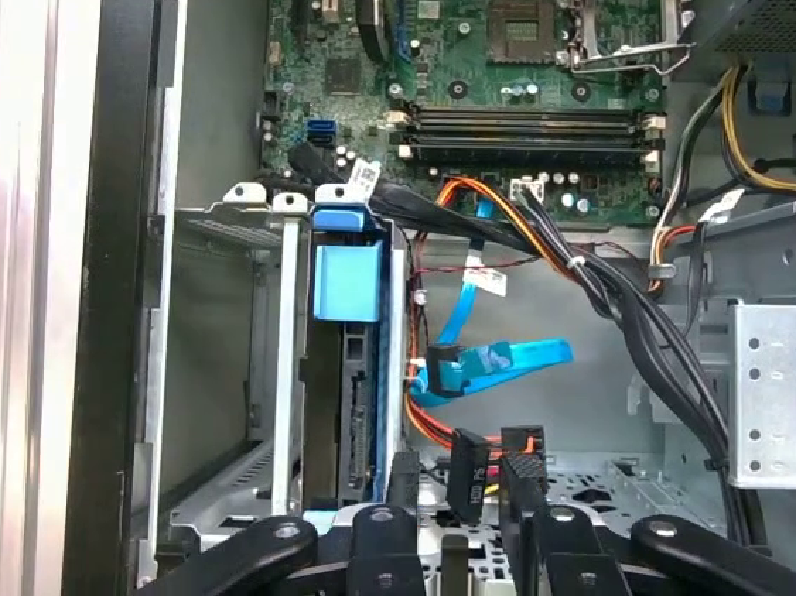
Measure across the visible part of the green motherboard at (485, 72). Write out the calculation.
Physical size ≈ 23.2 cm
Edges: (266, 72), (646, 72)
Apparent size = 646 - 266 = 380 px
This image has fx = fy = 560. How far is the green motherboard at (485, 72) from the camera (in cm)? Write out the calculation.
Depth = focal length × physical size / apparent size = 560 × 23.2 / 380 = 34.2 cm
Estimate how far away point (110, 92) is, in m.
0.185
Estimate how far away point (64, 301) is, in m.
0.364
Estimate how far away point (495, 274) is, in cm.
29.3
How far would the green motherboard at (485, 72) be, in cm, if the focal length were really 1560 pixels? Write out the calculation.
Depth = focal length × physical size / apparent size = 1560 × 23.2 / 380 = 95.2 cm
